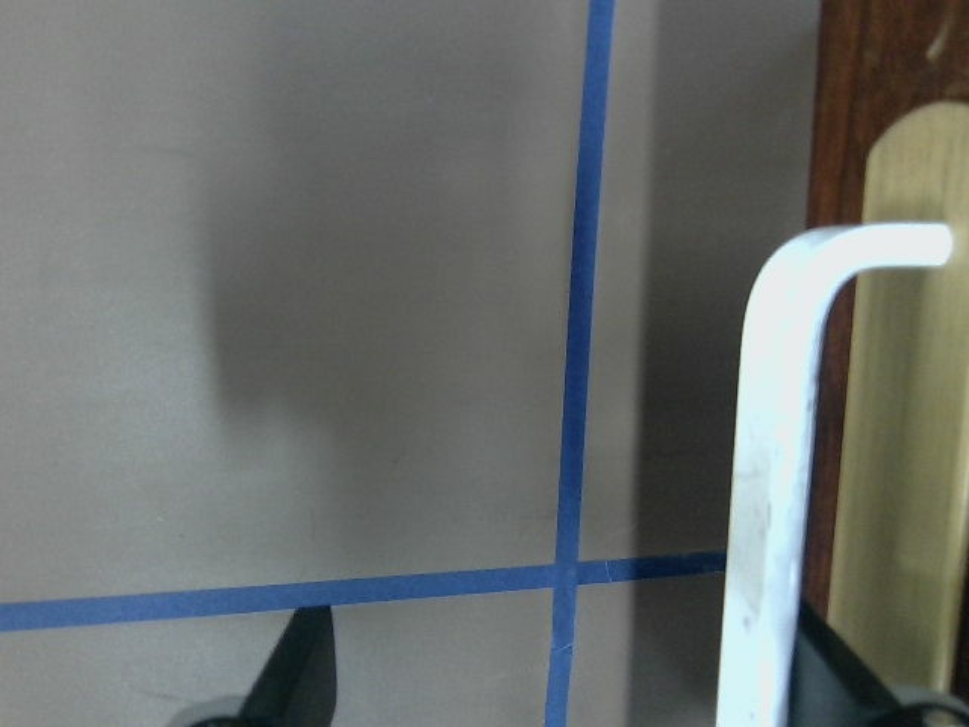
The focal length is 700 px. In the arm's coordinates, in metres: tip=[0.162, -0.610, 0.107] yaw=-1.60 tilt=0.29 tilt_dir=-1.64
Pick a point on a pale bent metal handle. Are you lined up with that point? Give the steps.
Pale bent metal handle: at (798, 280)
Where the gripper would land: (437, 481)
Offset right in the picture ≈ 0.039 m
Offset up in the picture ≈ 0.075 m
Picture right, in the arm's axes = (cos(yaw), sin(yaw)) = (cos(-1.60), sin(-1.60)) = (-0.029, -1.000)
Picture up, in the arm's axes = (-sin(yaw), cos(yaw)) = (1.000, -0.029)
Move = offset right · picture right + offset up · picture up = 0.039 · (-0.029, -1.000) + 0.075 · (1.000, -0.029) = (0.074, -0.041) m
Goal = tip + move = (0.162, -0.610) + (0.074, -0.041) = (0.236, -0.651) m
Length of the move = √(0.074² + (-0.041)²) = 0.085 m
Lined up (within 0.02 m)? 0.085 ≥ 0.02, so no
